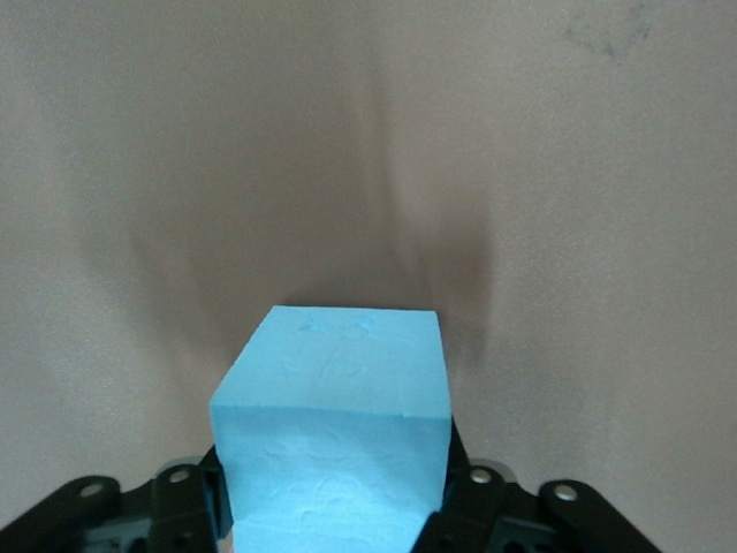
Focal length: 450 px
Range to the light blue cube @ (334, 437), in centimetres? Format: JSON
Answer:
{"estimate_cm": 11.0}
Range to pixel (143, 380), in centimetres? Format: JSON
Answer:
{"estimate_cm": 18.9}
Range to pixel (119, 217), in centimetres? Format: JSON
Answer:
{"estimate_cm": 16.5}
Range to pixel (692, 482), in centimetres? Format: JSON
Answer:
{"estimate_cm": 16.8}
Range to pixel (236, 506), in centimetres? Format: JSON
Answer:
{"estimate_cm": 12.1}
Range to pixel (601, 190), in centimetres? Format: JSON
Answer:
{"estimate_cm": 13.9}
